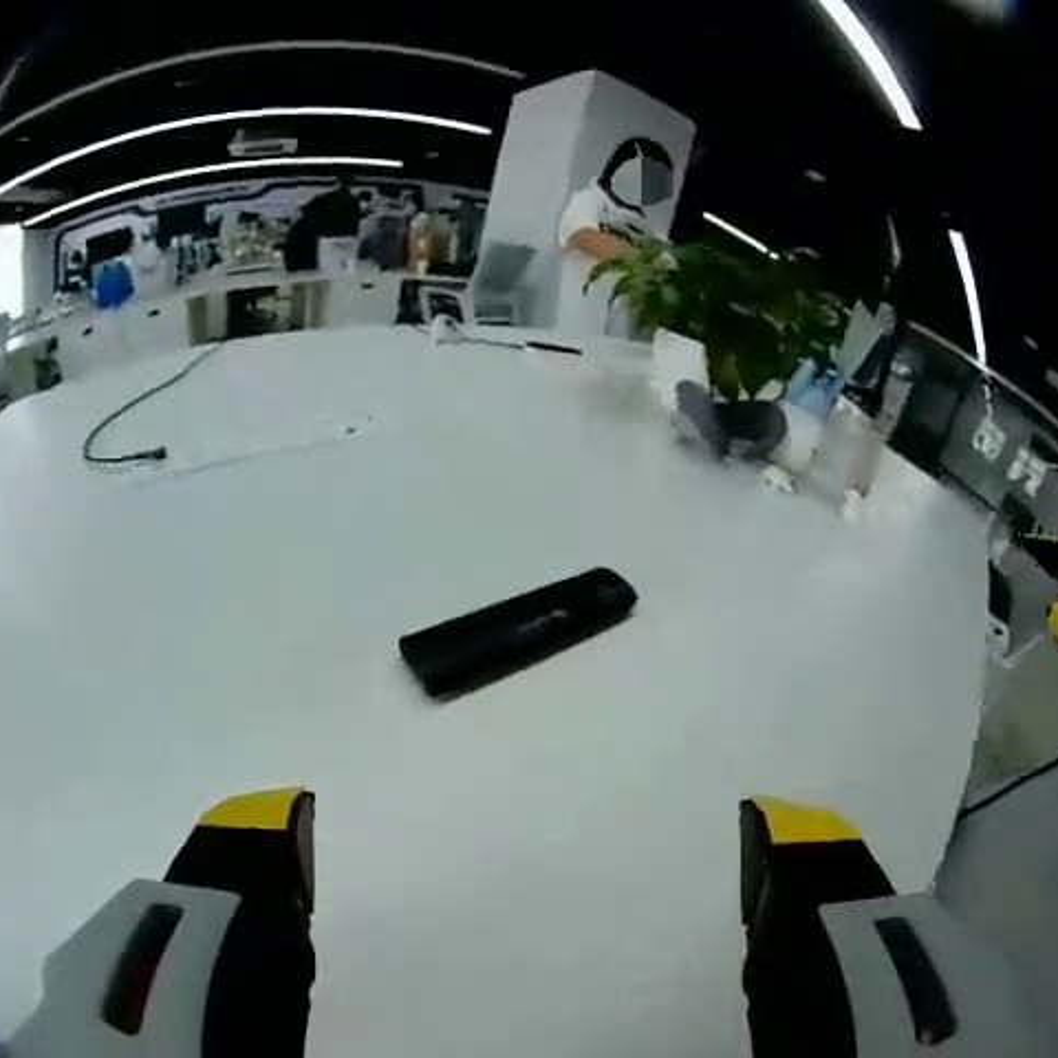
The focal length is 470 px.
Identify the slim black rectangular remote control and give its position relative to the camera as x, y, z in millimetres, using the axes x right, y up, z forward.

(-8, -34, 250)

